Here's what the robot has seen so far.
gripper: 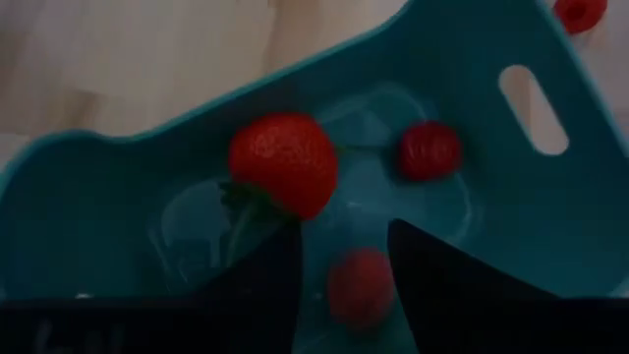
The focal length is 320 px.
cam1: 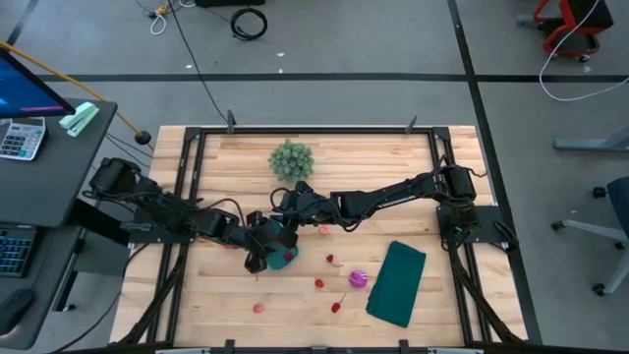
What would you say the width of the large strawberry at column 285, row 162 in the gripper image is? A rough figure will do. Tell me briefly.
It measures about 4 centimetres.
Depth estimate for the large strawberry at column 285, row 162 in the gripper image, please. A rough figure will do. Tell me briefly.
Roughly 11 centimetres from the viewpoint.
